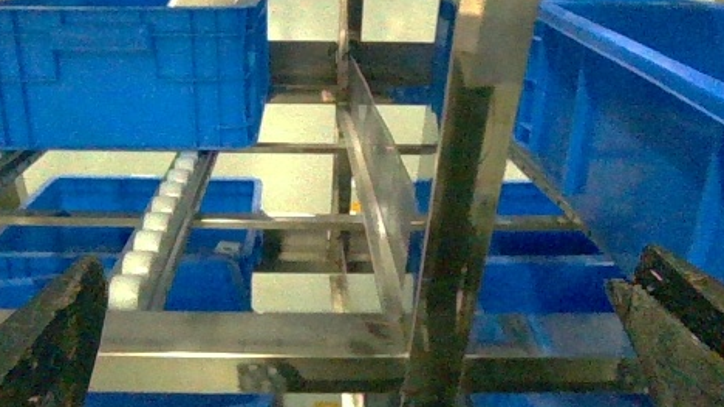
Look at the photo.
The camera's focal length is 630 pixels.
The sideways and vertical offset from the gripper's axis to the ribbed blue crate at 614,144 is 22.8 centimetres right and 18.4 centimetres down.
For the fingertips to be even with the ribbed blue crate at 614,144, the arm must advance 34.0 centimetres.
